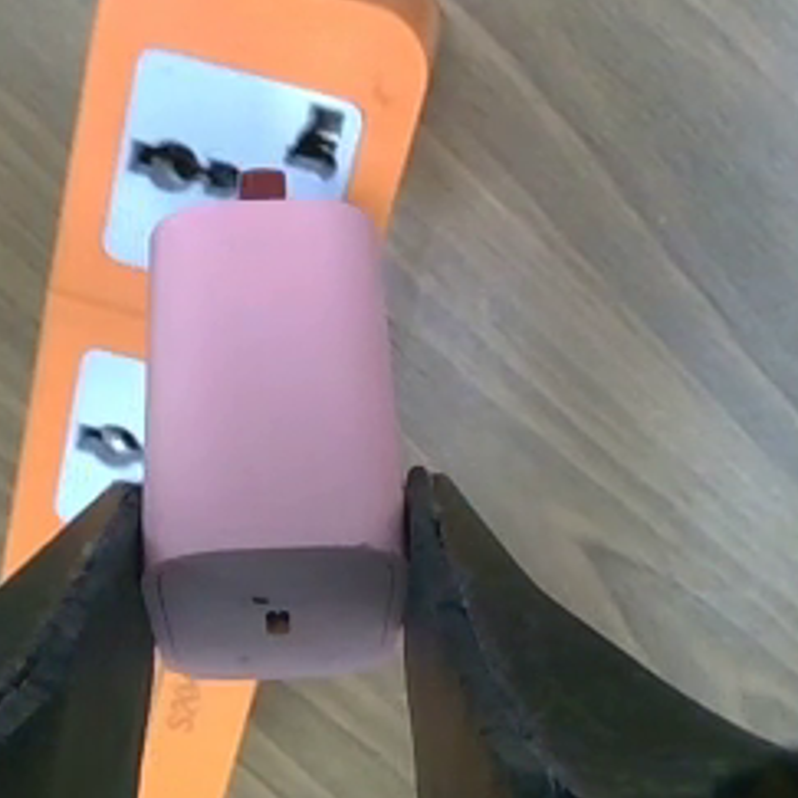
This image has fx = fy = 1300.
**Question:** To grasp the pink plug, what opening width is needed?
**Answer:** ~2.5 centimetres

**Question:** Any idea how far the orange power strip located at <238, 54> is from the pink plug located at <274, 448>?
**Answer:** ~7.5 centimetres

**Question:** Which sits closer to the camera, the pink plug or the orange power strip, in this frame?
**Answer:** the pink plug

